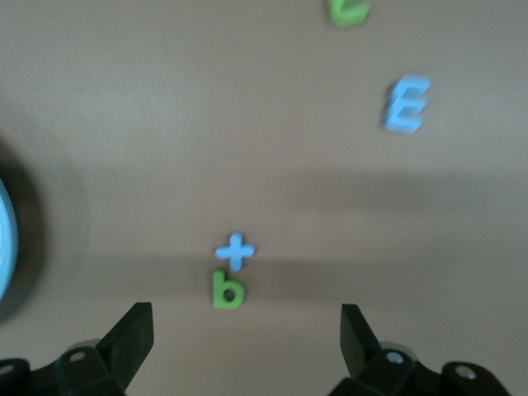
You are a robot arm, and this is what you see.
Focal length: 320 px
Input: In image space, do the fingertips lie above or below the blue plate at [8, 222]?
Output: Below
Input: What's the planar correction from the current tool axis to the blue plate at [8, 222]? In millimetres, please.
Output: Left: 174 millimetres / up: 42 millimetres
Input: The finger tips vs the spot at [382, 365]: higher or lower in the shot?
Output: Higher
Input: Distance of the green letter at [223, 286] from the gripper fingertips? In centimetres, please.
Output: Approximately 9.8 centimetres
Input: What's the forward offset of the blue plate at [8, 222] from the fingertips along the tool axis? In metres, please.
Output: Approximately 0.065 metres
